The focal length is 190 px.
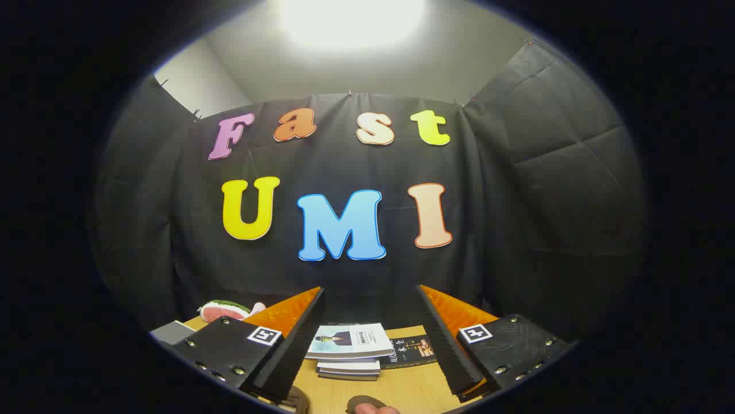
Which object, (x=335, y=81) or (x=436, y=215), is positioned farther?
(x=335, y=81)

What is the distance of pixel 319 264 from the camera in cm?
71.0

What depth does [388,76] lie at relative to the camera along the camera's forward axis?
3.097 ft

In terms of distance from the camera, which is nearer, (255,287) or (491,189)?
(255,287)

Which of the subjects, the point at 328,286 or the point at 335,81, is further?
the point at 335,81

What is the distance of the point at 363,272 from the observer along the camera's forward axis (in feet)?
2.367

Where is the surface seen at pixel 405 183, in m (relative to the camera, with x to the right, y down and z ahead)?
(0.143, -0.157, 0.803)

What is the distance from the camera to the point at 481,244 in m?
0.779

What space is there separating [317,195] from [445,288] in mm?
729

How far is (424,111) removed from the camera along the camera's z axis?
886 millimetres

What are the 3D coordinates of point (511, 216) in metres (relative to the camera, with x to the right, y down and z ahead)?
(0.594, 0.009, 0.647)

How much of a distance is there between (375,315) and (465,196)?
743mm

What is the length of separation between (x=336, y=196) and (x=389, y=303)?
1.841 feet

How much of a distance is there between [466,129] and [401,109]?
15.12 inches

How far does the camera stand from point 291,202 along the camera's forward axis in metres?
0.742

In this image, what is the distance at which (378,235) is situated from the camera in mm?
750

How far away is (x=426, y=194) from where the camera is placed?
0.802 metres
